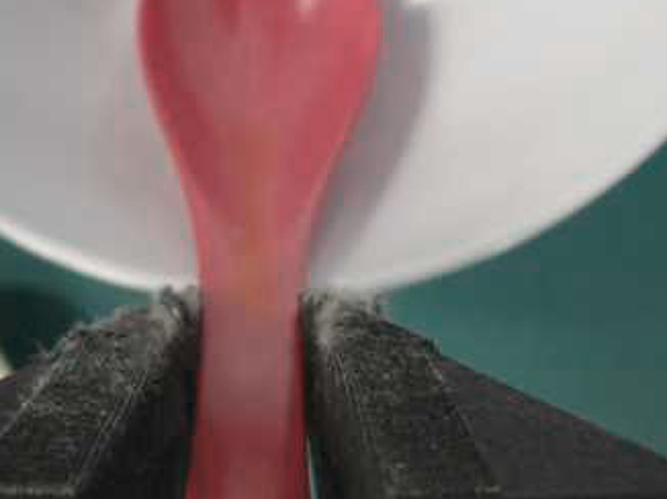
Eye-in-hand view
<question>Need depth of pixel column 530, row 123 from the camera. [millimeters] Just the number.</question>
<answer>194</answer>
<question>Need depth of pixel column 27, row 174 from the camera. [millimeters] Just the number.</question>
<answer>194</answer>
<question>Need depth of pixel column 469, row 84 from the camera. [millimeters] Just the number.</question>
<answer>207</answer>
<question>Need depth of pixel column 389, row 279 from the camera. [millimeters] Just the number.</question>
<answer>184</answer>
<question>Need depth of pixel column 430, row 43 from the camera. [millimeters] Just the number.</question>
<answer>216</answer>
